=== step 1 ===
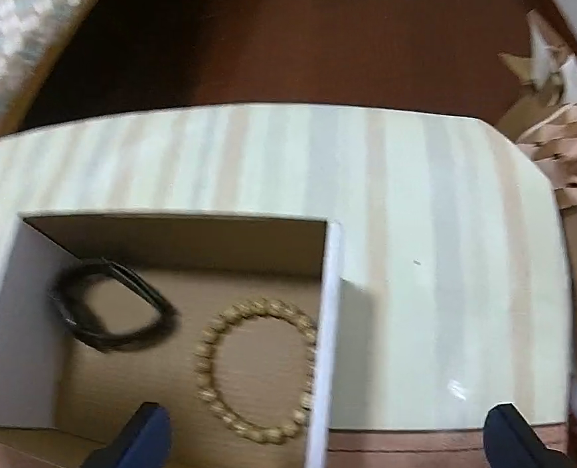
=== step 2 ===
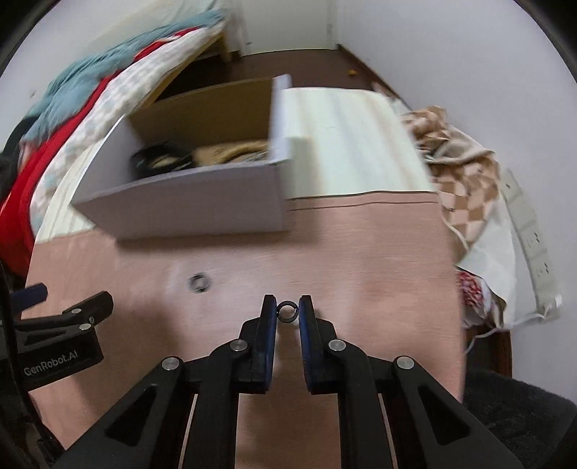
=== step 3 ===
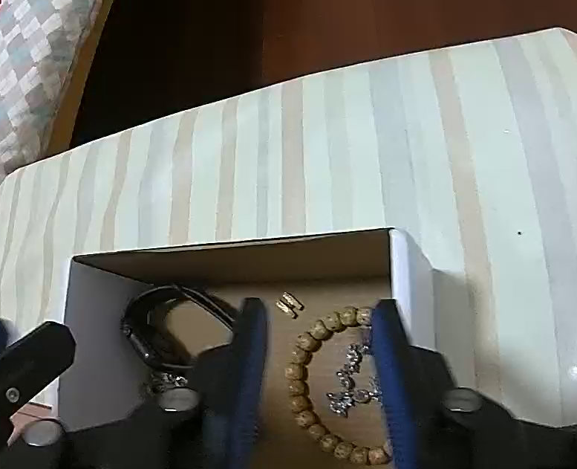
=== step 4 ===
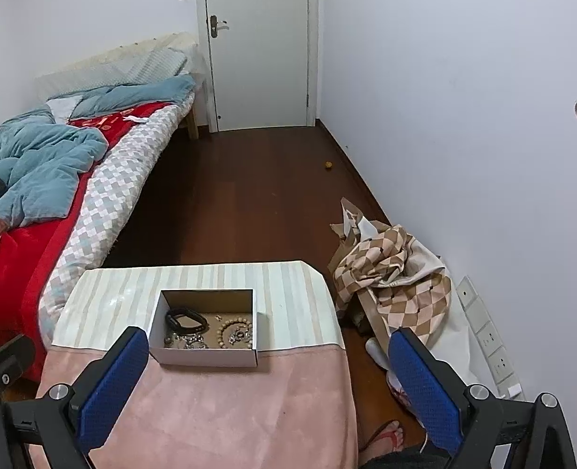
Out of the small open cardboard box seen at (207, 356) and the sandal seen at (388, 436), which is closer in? the small open cardboard box
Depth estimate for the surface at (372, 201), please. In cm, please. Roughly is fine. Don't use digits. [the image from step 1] twenty-five centimetres
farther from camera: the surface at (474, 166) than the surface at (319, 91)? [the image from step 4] no
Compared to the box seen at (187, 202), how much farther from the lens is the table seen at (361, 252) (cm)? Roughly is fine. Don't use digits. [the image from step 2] two centimetres
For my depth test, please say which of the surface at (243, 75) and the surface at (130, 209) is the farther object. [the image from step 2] the surface at (243, 75)
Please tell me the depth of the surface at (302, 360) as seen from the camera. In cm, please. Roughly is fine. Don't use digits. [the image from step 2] thirteen centimetres
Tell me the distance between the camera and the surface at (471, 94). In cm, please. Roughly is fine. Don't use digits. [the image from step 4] sixty-six centimetres
